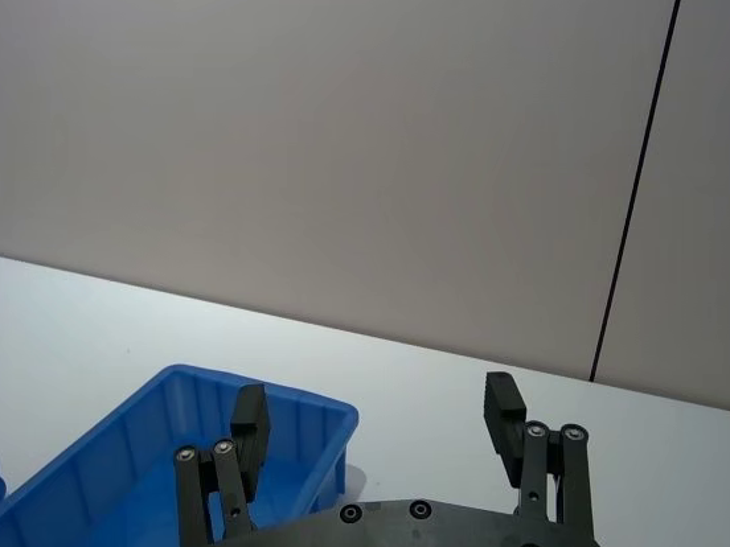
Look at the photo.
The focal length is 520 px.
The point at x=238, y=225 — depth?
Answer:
65.4 cm.
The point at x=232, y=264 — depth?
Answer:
Looks like 68.2 cm.
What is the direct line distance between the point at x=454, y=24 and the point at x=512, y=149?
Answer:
roughly 13.2 cm
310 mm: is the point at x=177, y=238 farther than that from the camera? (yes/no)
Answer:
Yes.
